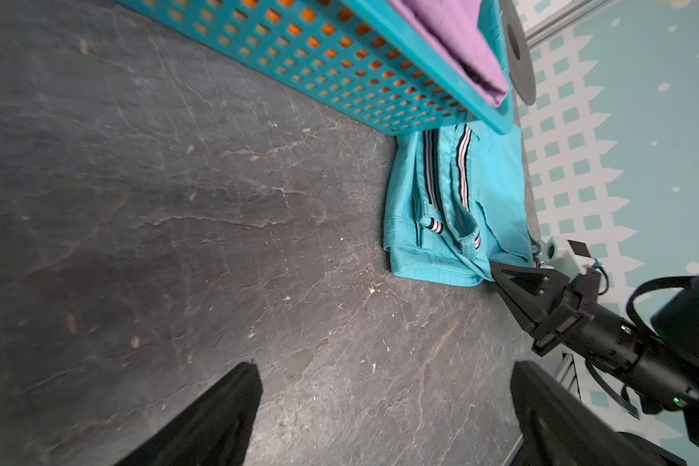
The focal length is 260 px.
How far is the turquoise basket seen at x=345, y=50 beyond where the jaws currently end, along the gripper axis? 11.1 centimetres
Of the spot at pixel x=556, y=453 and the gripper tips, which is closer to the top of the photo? The gripper tips
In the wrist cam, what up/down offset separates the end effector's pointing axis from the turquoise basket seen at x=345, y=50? 10.6 centimetres up
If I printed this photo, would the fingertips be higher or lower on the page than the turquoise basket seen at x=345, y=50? Lower
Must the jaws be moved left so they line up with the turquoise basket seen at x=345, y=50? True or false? True
